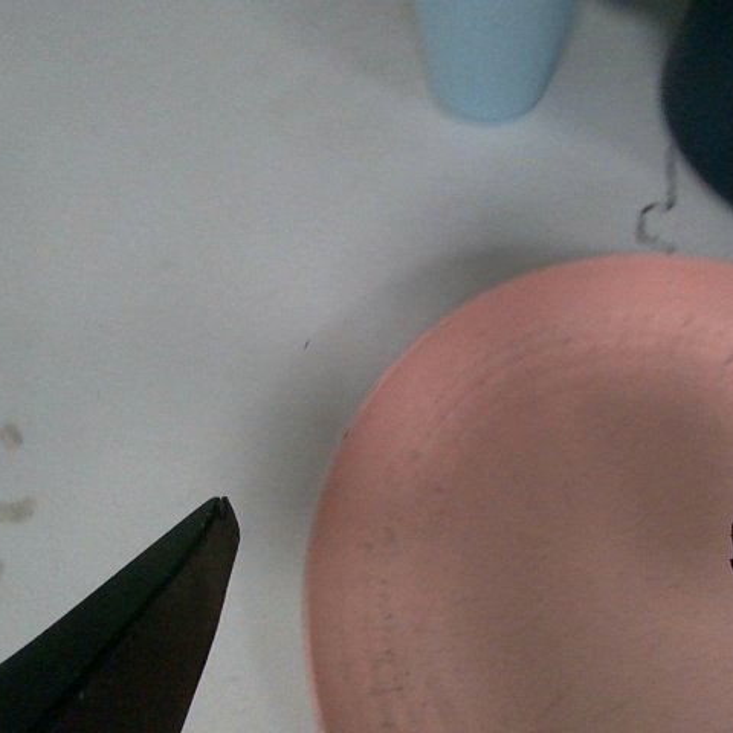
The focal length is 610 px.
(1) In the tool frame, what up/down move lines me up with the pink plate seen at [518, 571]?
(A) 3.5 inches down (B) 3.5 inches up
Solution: A
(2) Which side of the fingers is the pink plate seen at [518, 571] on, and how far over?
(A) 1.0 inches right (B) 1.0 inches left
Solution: A
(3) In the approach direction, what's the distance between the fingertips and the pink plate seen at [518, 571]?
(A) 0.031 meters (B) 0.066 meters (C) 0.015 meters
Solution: B
